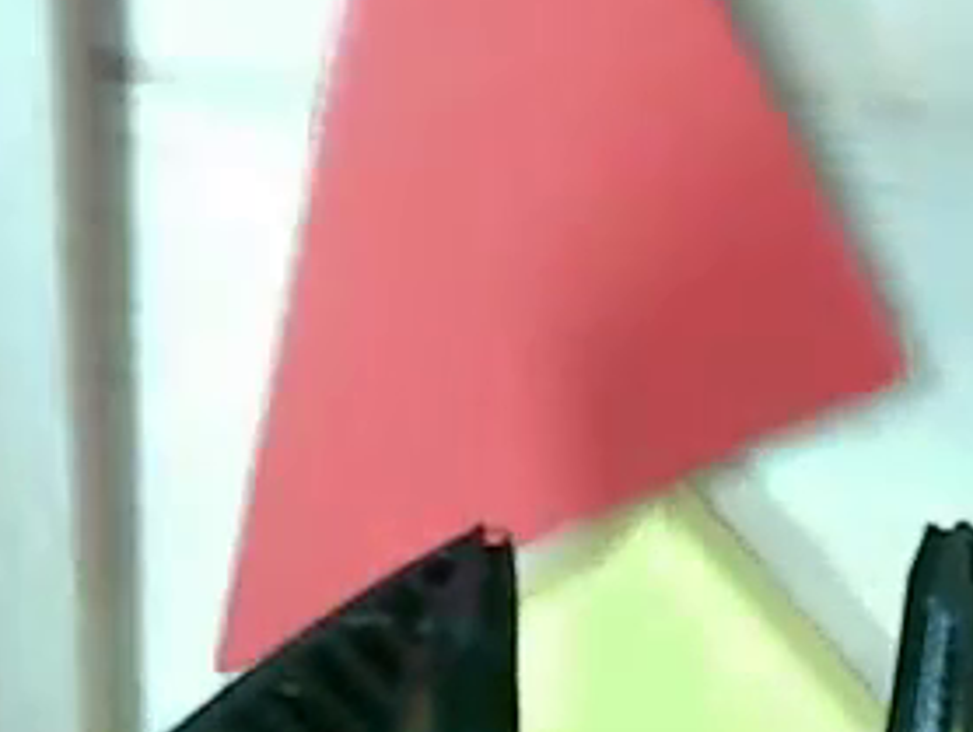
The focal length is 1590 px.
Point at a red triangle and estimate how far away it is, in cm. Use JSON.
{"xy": [582, 278], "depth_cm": 12.9}
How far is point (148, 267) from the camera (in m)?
0.133
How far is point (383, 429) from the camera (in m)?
0.136
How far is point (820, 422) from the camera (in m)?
0.135
